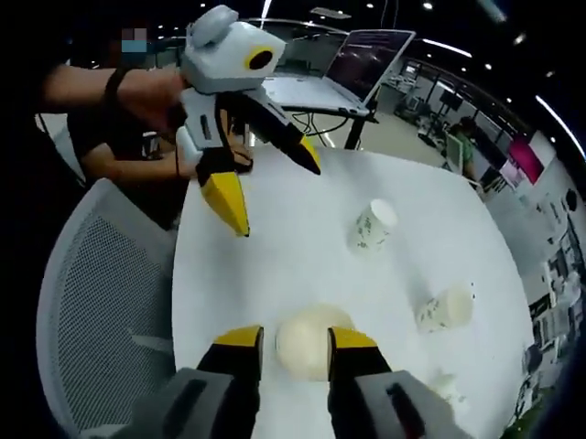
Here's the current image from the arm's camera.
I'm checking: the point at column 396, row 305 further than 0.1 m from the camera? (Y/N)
Y

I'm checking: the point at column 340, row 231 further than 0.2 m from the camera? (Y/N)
Y

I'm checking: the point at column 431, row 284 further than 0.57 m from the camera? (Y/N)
N

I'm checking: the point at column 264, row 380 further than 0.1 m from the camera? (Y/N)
Y

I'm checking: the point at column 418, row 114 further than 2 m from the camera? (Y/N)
Y

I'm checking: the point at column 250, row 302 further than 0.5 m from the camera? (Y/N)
N

